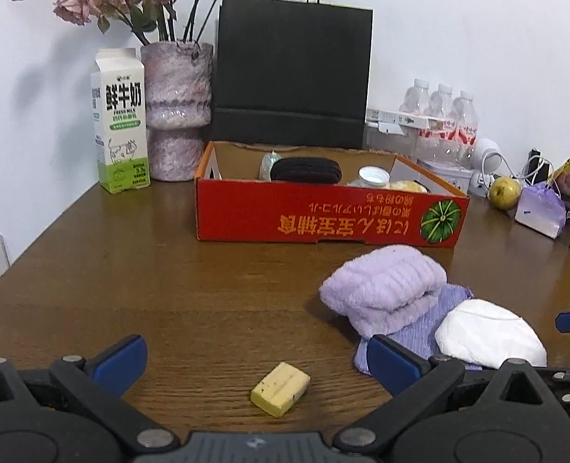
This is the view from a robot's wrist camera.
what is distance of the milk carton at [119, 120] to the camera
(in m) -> 0.465 meters.
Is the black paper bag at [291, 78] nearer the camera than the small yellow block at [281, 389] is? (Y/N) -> N.
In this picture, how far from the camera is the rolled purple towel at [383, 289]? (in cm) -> 22.0 centimeters.
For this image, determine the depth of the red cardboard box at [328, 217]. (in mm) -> 371 millimeters.
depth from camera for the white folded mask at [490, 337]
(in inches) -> 8.9 inches.
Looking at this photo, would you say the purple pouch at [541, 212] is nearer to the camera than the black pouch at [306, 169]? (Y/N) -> N.
